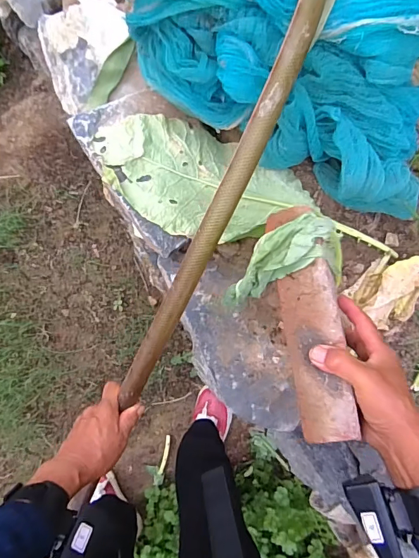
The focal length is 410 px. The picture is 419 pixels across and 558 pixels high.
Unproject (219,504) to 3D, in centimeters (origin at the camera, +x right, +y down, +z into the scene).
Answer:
(1.1, 26.2, 47.8)

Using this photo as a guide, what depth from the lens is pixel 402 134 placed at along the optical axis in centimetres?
50.0

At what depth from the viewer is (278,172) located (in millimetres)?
596

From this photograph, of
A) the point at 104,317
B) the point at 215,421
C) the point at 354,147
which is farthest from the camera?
the point at 104,317

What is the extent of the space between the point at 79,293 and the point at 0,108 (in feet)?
1.90

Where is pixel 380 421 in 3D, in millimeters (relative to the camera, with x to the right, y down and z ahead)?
(151, 127, 365)

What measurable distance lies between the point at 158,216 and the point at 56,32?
0.32m

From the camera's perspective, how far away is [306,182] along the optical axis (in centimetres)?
59.9

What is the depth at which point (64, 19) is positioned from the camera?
0.57m

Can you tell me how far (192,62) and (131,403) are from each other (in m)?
0.44

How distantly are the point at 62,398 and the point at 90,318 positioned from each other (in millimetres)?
249

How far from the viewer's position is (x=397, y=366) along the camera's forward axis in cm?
38.7

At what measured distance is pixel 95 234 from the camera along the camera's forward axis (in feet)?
4.02

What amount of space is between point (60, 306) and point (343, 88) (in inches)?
39.54

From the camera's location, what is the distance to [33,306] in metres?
1.22

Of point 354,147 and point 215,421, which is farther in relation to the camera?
point 215,421

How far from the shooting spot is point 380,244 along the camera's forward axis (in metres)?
0.59

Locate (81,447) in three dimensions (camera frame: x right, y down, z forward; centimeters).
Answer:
(-15.1, 19.9, 48.5)

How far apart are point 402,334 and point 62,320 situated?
959mm

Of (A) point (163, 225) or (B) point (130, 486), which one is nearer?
(A) point (163, 225)

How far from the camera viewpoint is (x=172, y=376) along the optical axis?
1.20 meters

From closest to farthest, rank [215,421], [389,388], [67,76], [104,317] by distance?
[389,388]
[67,76]
[215,421]
[104,317]

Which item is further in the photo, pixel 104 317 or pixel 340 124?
pixel 104 317
